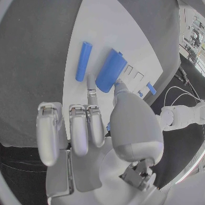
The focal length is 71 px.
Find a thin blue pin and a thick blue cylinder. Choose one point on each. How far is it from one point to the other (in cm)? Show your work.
Thin blue pin: pixel (83, 61), depth ≈ 9.4 cm
Thick blue cylinder: pixel (111, 70), depth ≈ 11.2 cm
Offset across the image ≈ 4.0 cm
Depth offset = 11.2 − 9.4 = 1.8 cm
Straight-line distance = √(offset across the image² + depth offset²) = √(4.0² + 1.8²) = 4.4 cm
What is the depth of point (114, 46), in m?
0.115
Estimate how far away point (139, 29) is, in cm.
11.1
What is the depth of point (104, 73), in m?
0.119
